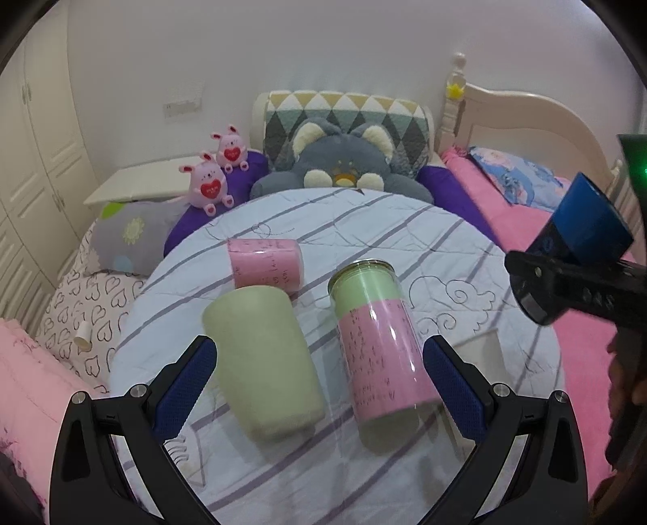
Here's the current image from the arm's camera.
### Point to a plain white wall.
column 324, row 52

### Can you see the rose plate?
no

